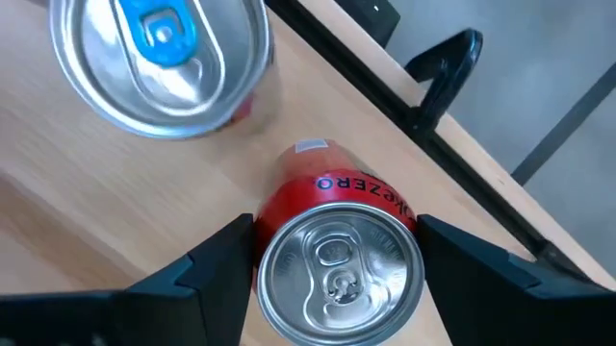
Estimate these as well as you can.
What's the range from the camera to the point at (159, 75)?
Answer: That's 20.3 centimetres.
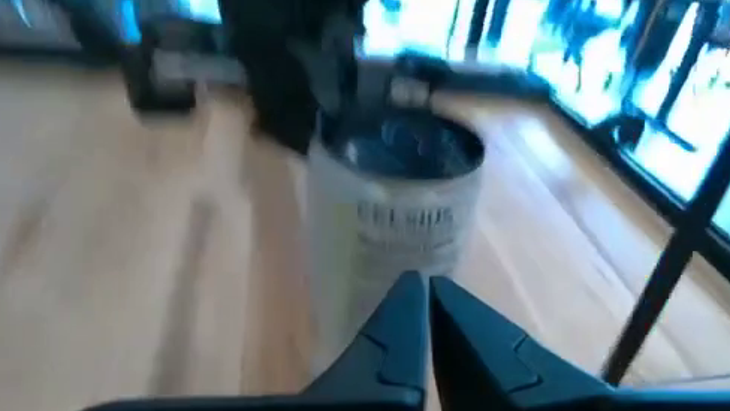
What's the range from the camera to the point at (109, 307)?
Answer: That's 28.0 centimetres.
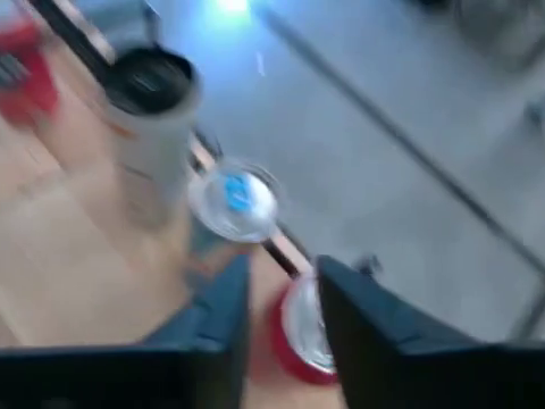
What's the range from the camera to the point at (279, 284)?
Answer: That's 33.4 centimetres.
